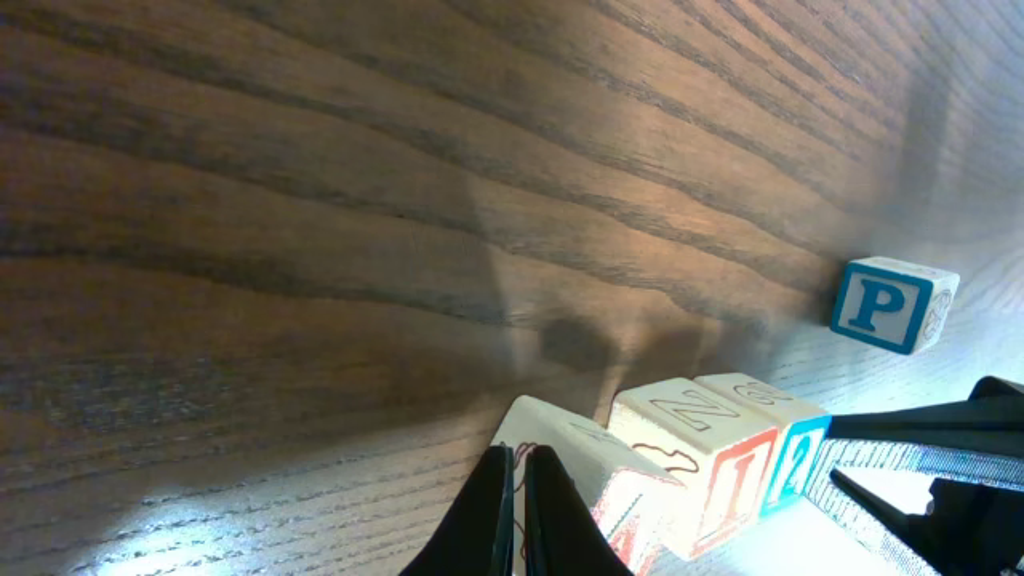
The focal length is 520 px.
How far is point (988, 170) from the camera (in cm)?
28.1
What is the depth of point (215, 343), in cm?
7.4
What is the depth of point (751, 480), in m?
0.13
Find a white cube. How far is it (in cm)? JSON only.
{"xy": [893, 301], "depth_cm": 19.0}
